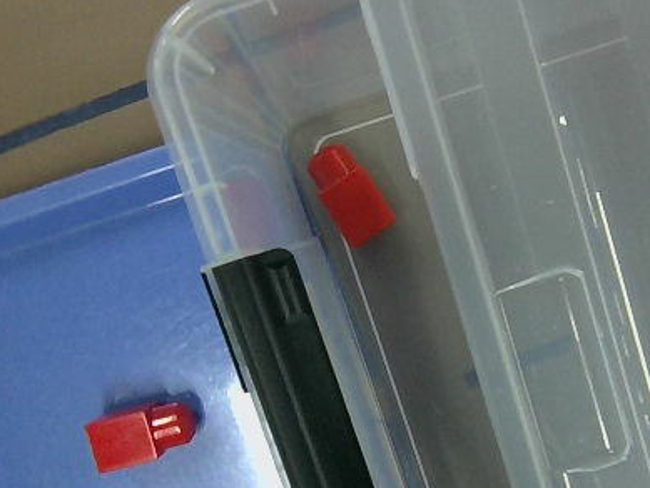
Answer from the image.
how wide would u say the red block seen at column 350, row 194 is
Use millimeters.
30 millimeters
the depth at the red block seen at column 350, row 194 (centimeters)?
44.2 centimeters
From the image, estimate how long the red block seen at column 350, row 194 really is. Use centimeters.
5.8 centimeters
